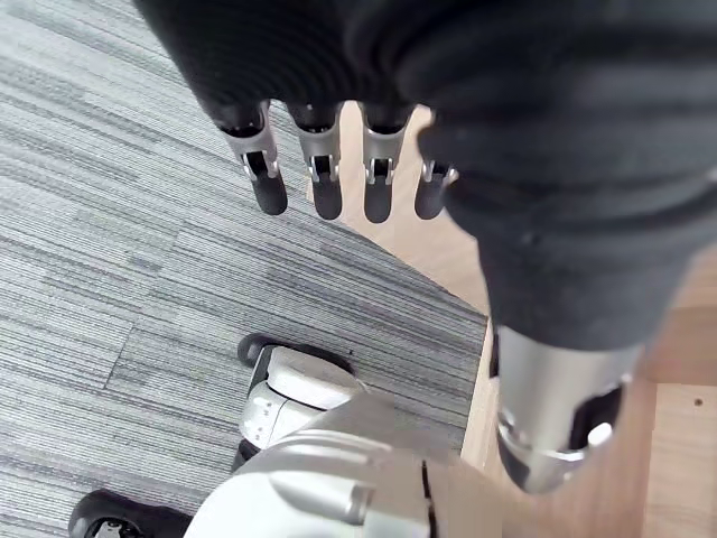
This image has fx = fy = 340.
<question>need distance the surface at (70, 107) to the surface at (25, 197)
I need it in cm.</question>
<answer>About 16.5 centimeters</answer>
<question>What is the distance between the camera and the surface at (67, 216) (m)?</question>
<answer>About 0.521 meters</answer>
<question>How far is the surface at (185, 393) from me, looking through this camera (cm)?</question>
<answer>About 51.7 centimeters</answer>
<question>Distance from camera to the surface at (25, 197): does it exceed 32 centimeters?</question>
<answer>Yes</answer>
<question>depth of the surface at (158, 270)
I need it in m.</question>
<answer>About 0.542 meters</answer>
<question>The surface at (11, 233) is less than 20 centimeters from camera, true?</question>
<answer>No</answer>
